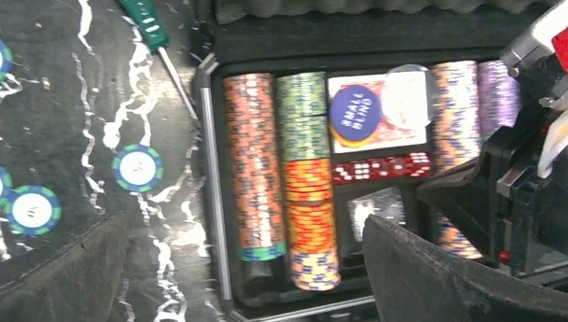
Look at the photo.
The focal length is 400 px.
**Between the spot at pixel (461, 277) and the spot at pixel (259, 119), which is at greater depth? Answer in a sentence.**
The more distant is the spot at pixel (259, 119).

**Find the distance between the spot at pixel (102, 144) and the camera. Tell me briefly.**
About 317 millimeters from the camera.

**Looking at this photo, what's the depth of the spot at pixel (73, 180)? Answer in a sentence.**
That's 311 millimeters.

**Any idea how far the spot at pixel (259, 119) is from the spot at pixel (102, 144)? Tell me briefly.**
approx 130 millimeters

**how far between the spot at pixel (73, 180) and the spot at pixel (461, 277)
Answer in a sentence.**
I get 305 millimeters.

**Is the spot at pixel (32, 202) further back in the scene than the spot at pixel (471, 40)? Answer yes or no.**
No.

